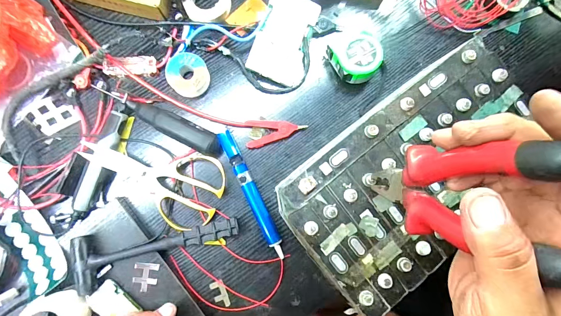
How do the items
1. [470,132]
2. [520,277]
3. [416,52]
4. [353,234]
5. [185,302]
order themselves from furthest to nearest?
1. [416,52]
2. [185,302]
3. [353,234]
4. [470,132]
5. [520,277]

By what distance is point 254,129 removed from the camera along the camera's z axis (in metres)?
0.44

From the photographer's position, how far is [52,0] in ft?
1.34

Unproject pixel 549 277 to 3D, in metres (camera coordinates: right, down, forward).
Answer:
(0.127, 0.057, 0.144)

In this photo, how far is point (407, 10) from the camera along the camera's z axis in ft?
1.53

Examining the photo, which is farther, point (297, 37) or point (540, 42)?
point (540, 42)

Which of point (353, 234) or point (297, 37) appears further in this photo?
point (297, 37)

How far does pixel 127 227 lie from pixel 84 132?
14.2 cm

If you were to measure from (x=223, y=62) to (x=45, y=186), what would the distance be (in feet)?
0.97

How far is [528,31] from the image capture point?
477 mm

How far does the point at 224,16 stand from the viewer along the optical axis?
440mm

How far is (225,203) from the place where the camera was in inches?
16.85

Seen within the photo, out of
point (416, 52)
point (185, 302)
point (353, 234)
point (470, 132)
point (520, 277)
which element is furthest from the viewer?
point (416, 52)

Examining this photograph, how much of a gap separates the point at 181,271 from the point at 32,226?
19.4 centimetres

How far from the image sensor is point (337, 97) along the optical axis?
1.480ft

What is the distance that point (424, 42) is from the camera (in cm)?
46.6

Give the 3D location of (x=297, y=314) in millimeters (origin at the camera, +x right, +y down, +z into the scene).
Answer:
(23, 215, 420)

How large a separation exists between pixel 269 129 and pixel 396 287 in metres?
0.25

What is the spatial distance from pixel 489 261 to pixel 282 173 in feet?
1.00

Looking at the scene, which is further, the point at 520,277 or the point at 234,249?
the point at 234,249

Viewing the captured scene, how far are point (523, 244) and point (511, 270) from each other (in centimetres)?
1.4

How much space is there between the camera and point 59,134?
1.370ft

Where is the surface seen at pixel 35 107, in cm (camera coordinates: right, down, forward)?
(-32.2, -6.7, 40.1)
